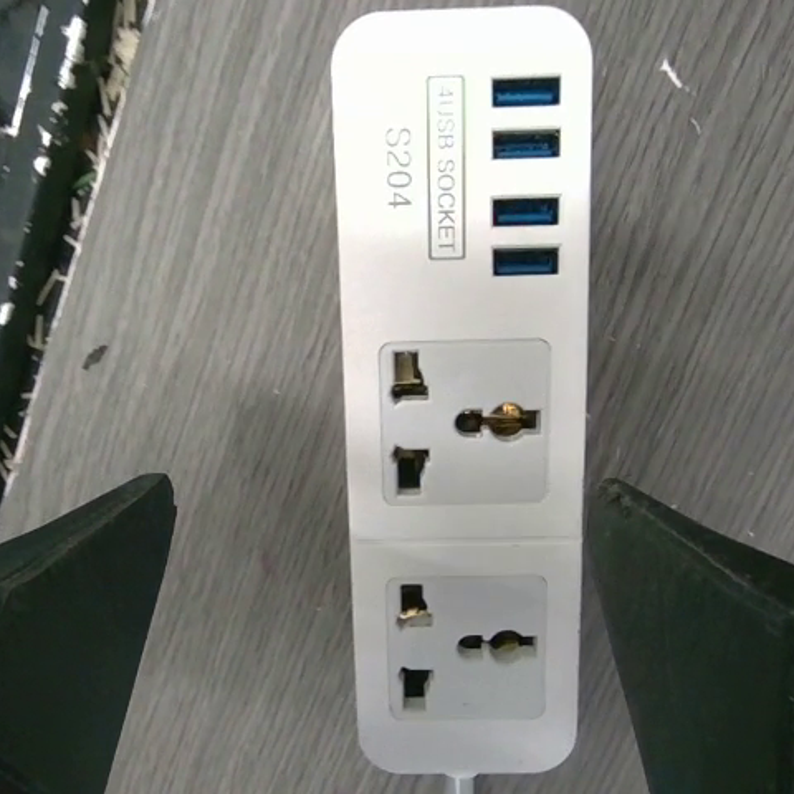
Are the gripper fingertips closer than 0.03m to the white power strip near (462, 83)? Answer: No.
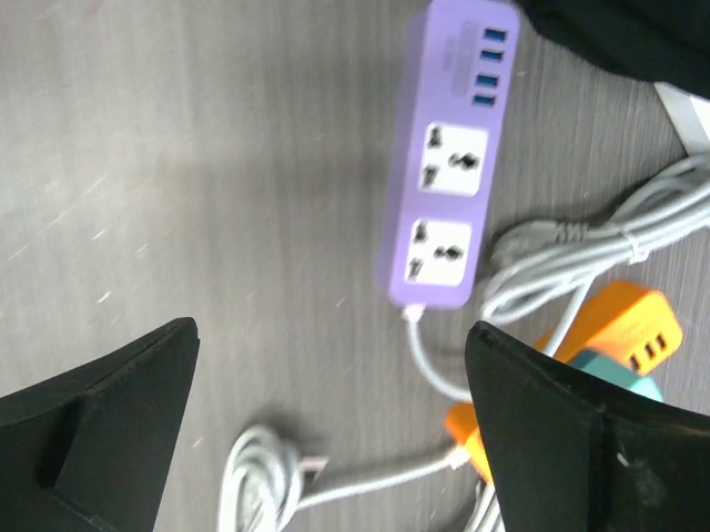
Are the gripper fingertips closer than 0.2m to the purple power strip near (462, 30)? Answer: Yes.
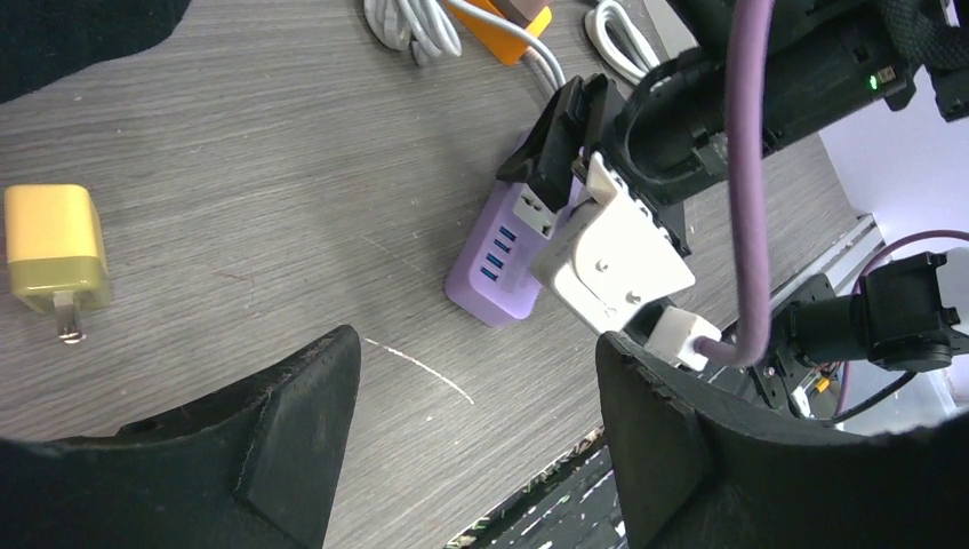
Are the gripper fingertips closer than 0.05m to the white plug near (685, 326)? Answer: No.
